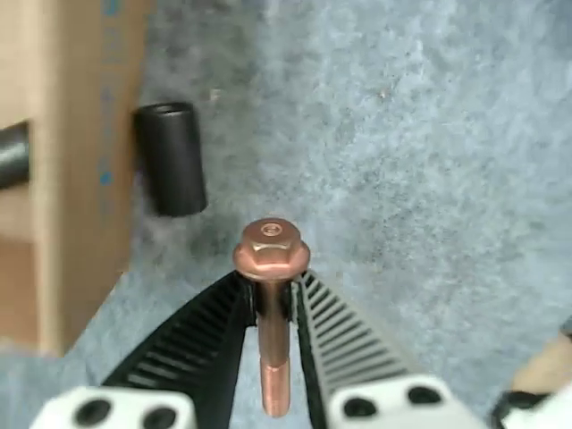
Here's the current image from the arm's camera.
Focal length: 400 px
real distance the bolt at (272, 248) to the surface at (542, 239): 10 centimeters
depth at the bolt at (272, 248): 11 centimeters
Distance (the surface at (535, 166), the surface at (197, 259)): 12 centimeters
farther from camera (the surface at (535, 166) vs the surface at (197, 259)): the surface at (197, 259)
the surface at (38, 41) depth estimate: 7 centimeters
farther of the surface at (476, 18) and the surface at (556, 290): the surface at (556, 290)
